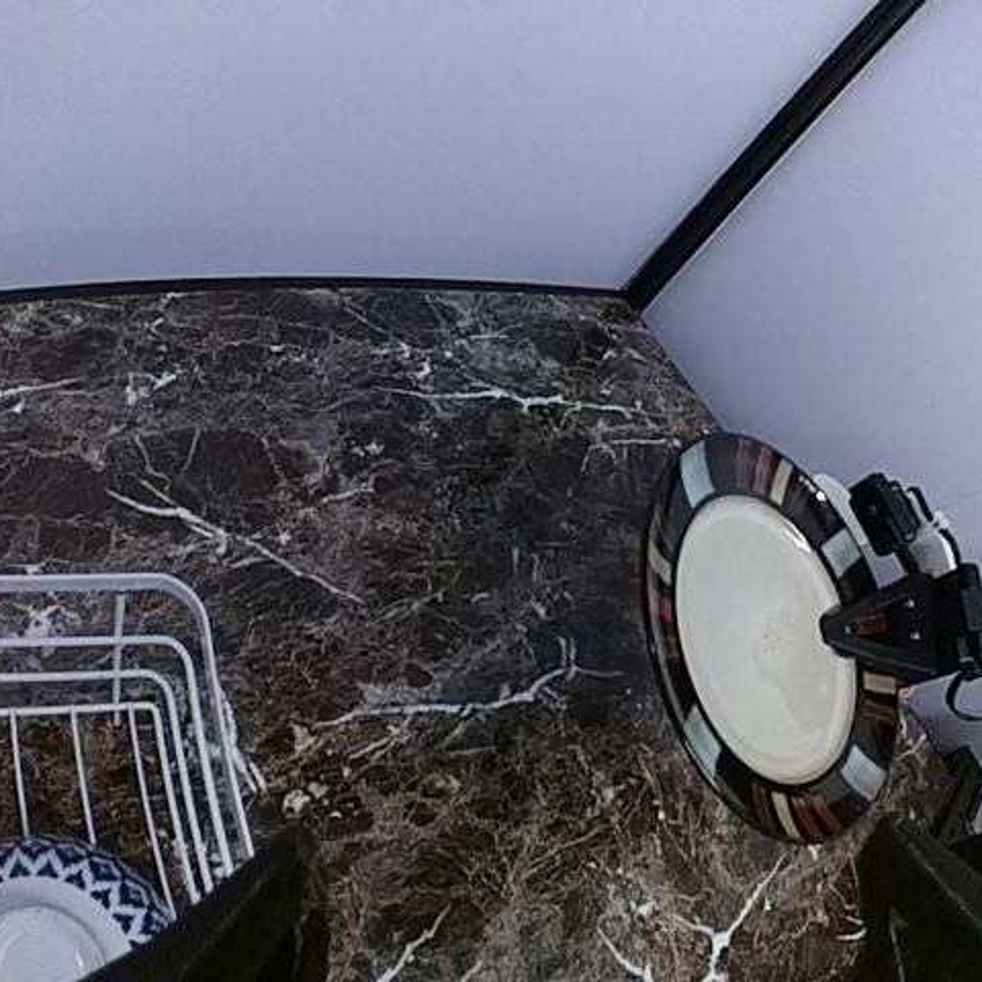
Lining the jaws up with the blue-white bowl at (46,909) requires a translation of 18.7 cm to the left and 11.0 cm down.
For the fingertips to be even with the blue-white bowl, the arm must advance 2.7 cm.
